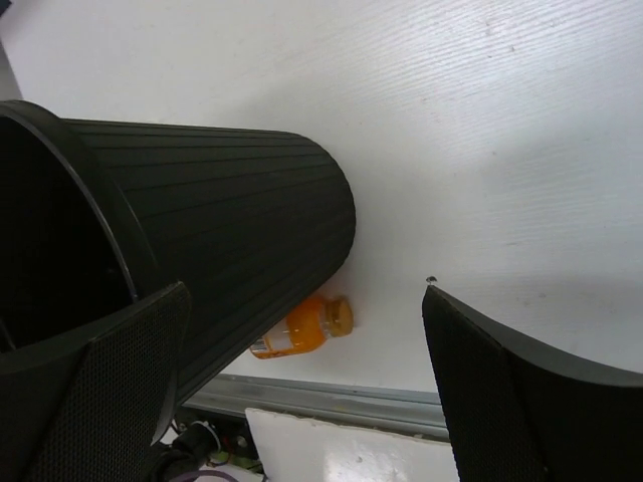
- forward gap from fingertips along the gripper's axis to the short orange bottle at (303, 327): 12 cm
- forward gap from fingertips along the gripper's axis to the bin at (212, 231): 7 cm
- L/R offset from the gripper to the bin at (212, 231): 6 cm to the left
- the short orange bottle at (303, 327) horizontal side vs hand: left
